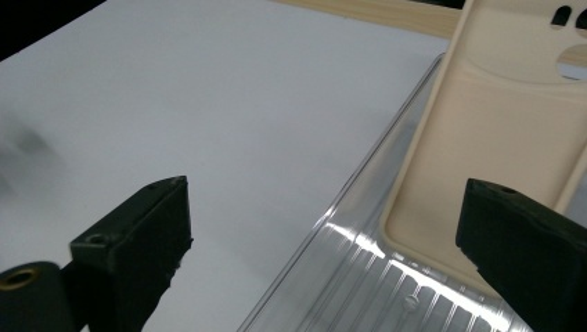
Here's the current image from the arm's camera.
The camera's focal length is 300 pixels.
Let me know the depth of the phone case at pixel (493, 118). Approximately 0.171 m
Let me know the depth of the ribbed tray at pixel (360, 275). Approximately 0.186 m
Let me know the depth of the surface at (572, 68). Approximately 0.248 m
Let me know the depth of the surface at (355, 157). Approximately 0.238 m
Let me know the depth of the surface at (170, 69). Approximately 0.352 m
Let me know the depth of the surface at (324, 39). Approximately 0.334 m
